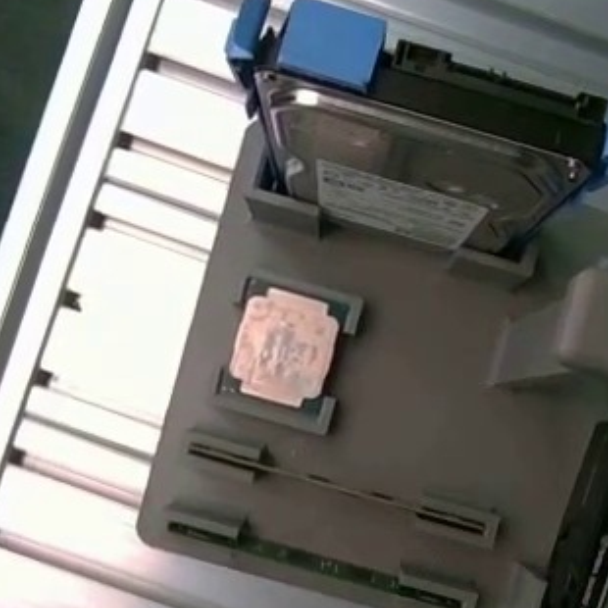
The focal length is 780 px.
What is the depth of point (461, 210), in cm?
27.6
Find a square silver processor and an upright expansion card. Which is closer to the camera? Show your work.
Square silver processor: at (287, 346), depth ≈ 34.8 cm
Upright expansion card: at (597, 528), depth ≈ 29.5 cm
Compare the depths: 29.5 < 34.8
Closer to the camera: upright expansion card
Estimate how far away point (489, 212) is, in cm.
27.0
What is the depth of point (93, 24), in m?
0.365
